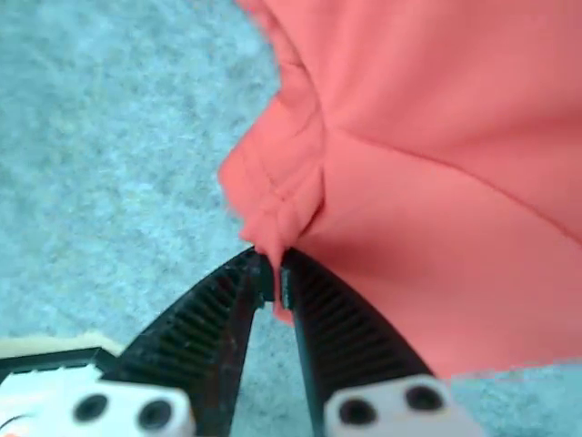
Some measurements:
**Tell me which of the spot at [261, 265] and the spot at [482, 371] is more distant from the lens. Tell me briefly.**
The spot at [482, 371] is further.

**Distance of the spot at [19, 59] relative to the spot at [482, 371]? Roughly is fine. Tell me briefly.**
Around 8 inches.

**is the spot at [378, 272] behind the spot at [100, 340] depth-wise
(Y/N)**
N.

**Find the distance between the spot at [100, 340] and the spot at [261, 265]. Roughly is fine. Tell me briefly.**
That's roughly 4 inches.

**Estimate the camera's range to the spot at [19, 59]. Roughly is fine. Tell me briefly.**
About 5 inches.

